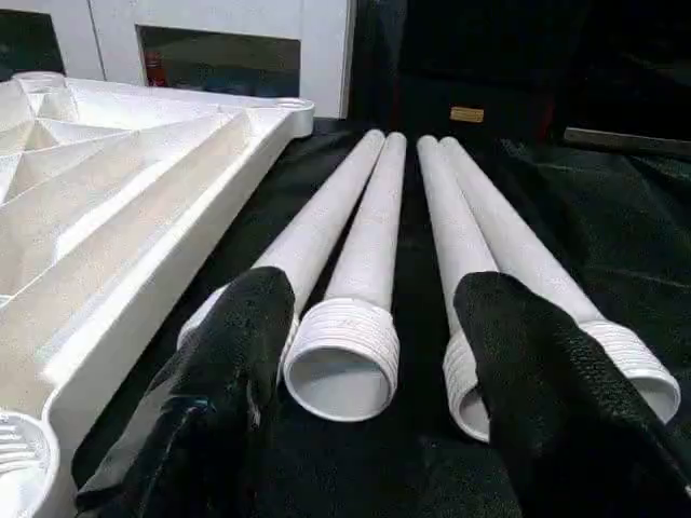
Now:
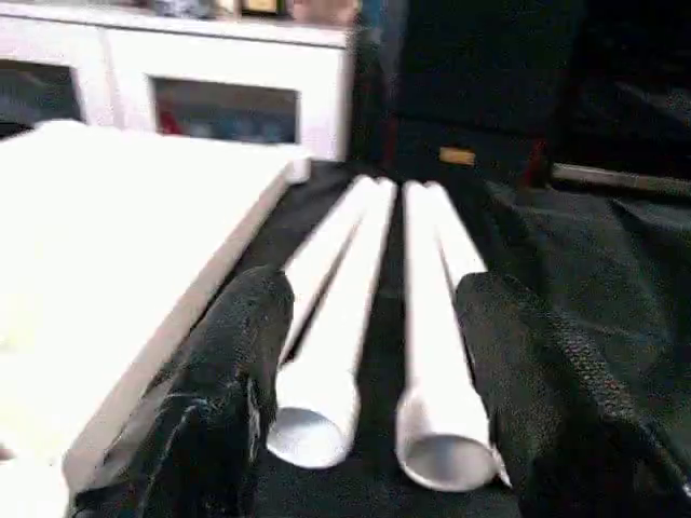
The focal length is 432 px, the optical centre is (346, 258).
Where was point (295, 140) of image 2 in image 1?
[296, 97]
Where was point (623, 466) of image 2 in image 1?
on the gripper
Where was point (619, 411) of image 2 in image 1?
on the gripper
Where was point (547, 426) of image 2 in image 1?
on the gripper
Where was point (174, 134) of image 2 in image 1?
[166, 91]
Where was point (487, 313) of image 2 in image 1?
on the gripper
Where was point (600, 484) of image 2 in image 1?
on the gripper
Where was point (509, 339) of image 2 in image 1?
on the gripper
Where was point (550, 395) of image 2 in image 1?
on the gripper
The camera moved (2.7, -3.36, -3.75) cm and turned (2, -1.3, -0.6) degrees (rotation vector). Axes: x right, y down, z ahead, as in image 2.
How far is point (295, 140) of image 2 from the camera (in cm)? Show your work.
In image 1: (296, 97)
Lens distortion: small
With the camera's turn undone = (296, 97) rotated by (-2, 1.3, 0.6) degrees = (308, 114)
Shift in y = 114 - 140 = -26 px
Pixels from centre = 114 - 258 = -144 px
Depth = (focal length * move down - pixels from centre * move ahead) / shift = (432 * (-3.36) - (-144) * (-3.75)) / (-26) = (-1451.52 - 540) / (-26) = -1991.52 / (-26) = 76.6 cm
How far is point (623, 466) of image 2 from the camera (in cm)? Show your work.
In image 1: it moves with the camera, so can't triangulate
Depth ≈ 6.0 cm
